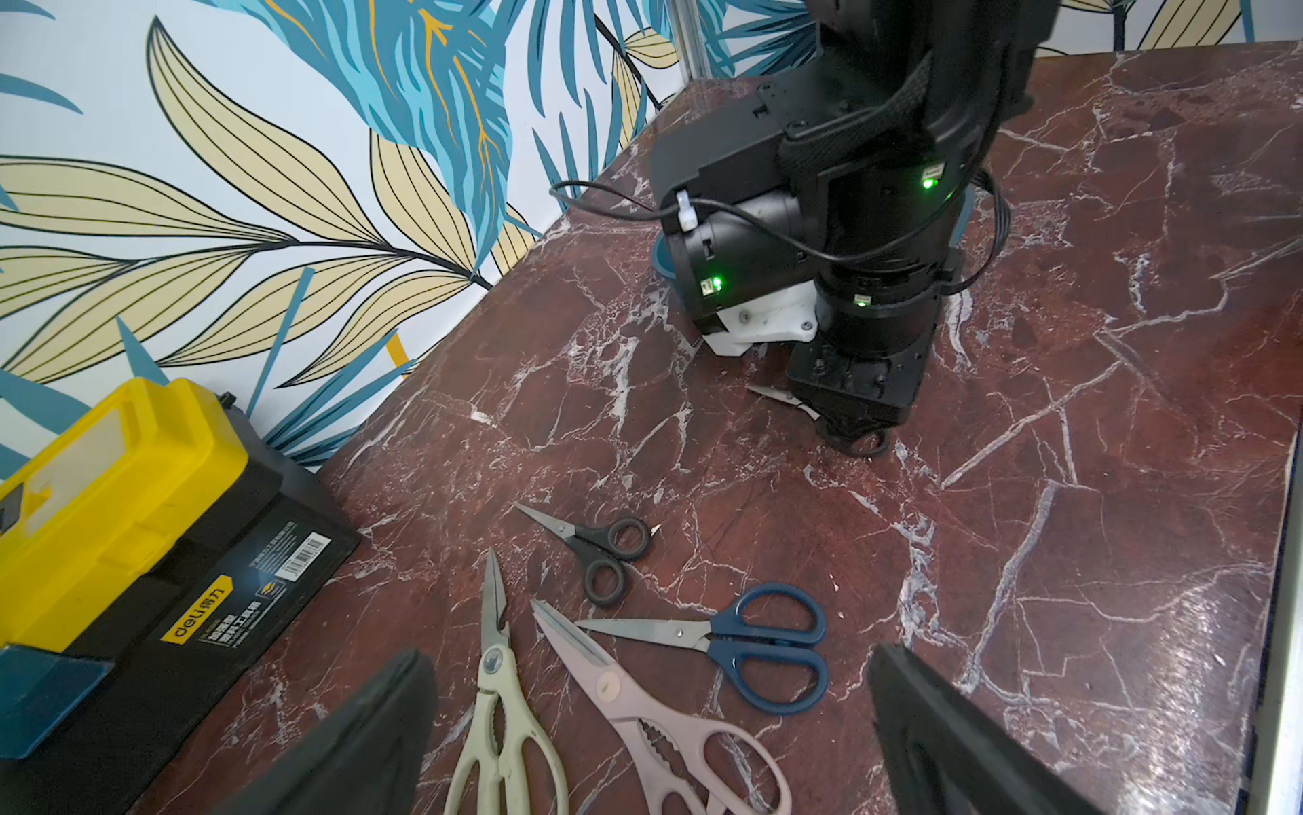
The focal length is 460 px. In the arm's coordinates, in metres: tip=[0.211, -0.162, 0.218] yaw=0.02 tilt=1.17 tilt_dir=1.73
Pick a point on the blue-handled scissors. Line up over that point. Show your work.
Blue-handled scissors: pixel (730, 640)
Spot straight below the gripper: (771, 747)
Offset right in the image ~ -0.017 m
Offset up in the image ~ 0.051 m
Image right, in the arm's axes = (cos(yaw), sin(yaw)) = (cos(0.02), sin(0.02)) = (1.000, 0.020)
Image up, in the arm's axes = (-sin(yaw), cos(yaw)) = (-0.020, 1.000)
Move = offset right * image right + offset up * image up = -0.017 * (1.000, 0.020) + 0.051 * (-0.020, 1.000) = (-0.018, 0.051) m
Goal = tip + move = (0.211, -0.162) + (-0.018, 0.051) = (0.193, -0.111) m
Length of the move = sqrt((-0.018)**2 + 0.051**2) = 0.054 m
Lined up already (within 0.02 m)? 0.054 >= 0.02, so no
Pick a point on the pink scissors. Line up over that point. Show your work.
Pink scissors: pixel (621, 700)
Spot straight below the gripper: (771, 747)
Offset right in the image ~ -0.088 m
Offset up in the image ~ 0.024 m
Image right, in the arm's axes = (cos(yaw), sin(yaw)) = (cos(0.02), sin(0.02)) = (1.000, 0.020)
Image up, in the arm's axes = (-sin(yaw), cos(yaw)) = (-0.020, 1.000)
Move = offset right * image right + offset up * image up = -0.088 * (1.000, 0.020) + 0.024 * (-0.020, 1.000) = (-0.088, 0.022) m
Goal = tip + move = (0.211, -0.162) + (-0.088, 0.022) = (0.123, -0.140) m
Length of the move = sqrt((-0.088)**2 + 0.022**2) = 0.091 m
Lined up already (within 0.02 m)? 0.091 >= 0.02, so no
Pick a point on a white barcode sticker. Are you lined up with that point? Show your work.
White barcode sticker: pixel (314, 545)
Spot straight below the gripper: (771, 747)
Offset right in the image ~ -0.375 m
Offset up in the image ~ 0.146 m
Image right, in the arm's axes = (cos(yaw), sin(yaw)) = (cos(0.02), sin(0.02)) = (1.000, 0.020)
Image up, in the arm's axes = (-sin(yaw), cos(yaw)) = (-0.020, 1.000)
Move = offset right * image right + offset up * image up = -0.375 * (1.000, 0.020) + 0.146 * (-0.020, 1.000) = (-0.378, 0.138) m
Goal = tip + move = (0.211, -0.162) + (-0.378, 0.138) = (-0.167, -0.024) m
Length of the move = sqrt((-0.378)**2 + 0.138**2) = 0.402 m
Lined up (within 0.02 m)? 0.402 >= 0.02, so no
